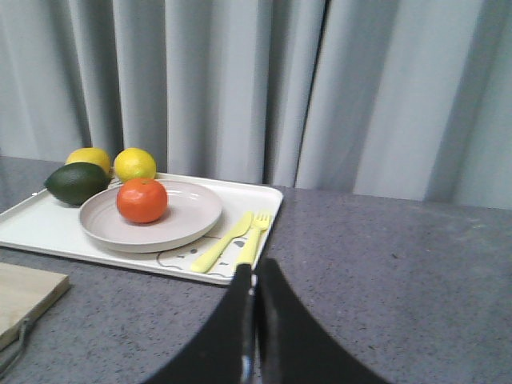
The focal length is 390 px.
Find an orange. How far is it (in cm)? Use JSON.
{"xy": [141, 202], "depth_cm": 54.2}
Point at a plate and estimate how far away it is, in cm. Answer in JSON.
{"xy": [194, 211], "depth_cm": 61.5}
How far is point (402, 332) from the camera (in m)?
0.403
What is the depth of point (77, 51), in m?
0.721
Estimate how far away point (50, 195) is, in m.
0.645
